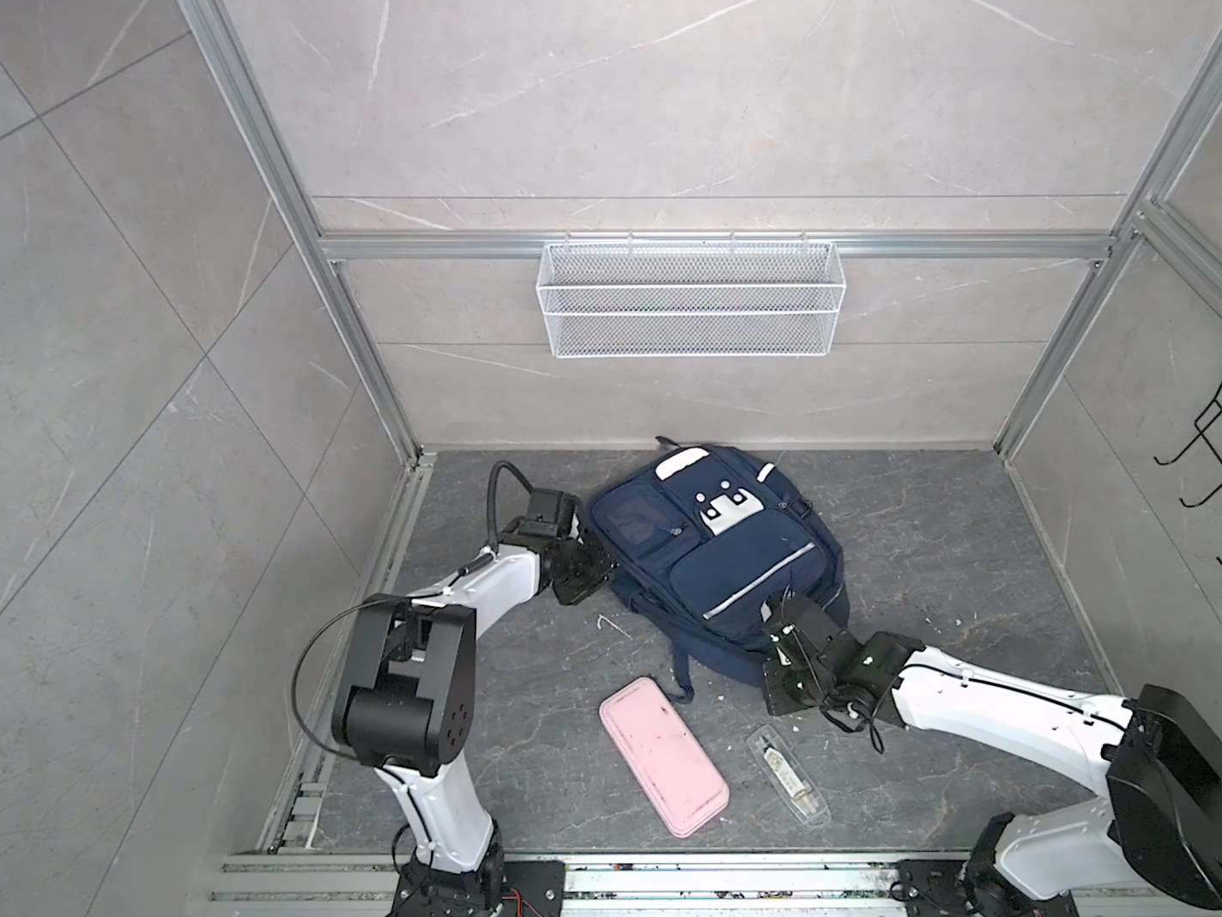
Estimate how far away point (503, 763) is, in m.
0.852
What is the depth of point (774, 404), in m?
1.193
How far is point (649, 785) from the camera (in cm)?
80.8
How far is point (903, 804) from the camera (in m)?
0.823
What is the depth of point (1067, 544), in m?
1.112
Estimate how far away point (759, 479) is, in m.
1.129
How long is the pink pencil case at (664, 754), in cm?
21.2
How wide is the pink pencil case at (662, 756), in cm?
8.8
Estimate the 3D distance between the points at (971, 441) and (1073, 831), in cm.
87.5
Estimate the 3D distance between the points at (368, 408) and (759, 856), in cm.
97.1
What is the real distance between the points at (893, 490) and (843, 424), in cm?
16.5
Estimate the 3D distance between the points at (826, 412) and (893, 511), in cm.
22.9
